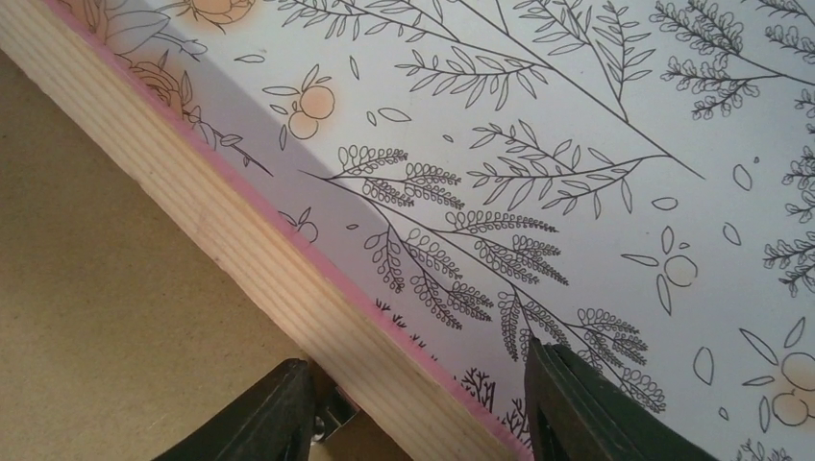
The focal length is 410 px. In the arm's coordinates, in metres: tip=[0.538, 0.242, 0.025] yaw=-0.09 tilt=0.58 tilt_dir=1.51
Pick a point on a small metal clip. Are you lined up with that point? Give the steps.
Small metal clip: at (337, 410)
Going straight down, the gripper lands at: (417, 380)
Offset right in the image ≈ -0.020 m
Offset up in the image ≈ -0.009 m
Image right, in the arm's axes = (cos(yaw), sin(yaw)) = (cos(-0.09), sin(-0.09)) = (0.996, -0.090)
Image up, in the arm's axes = (-sin(yaw), cos(yaw)) = (0.090, 0.996)
Move = offset right × image right + offset up × image up = -0.020 × (0.996, -0.090) + (-0.009) × (0.090, 0.996) = (-0.021, -0.007) m
Goal = tip + move = (0.538, 0.242) + (-0.021, -0.007) = (0.517, 0.235) m
Length of the move = √((-0.021)² + (-0.007)²) = 0.022 m
Lined up (within 0.02 m)? 0.022 ≥ 0.02, so no
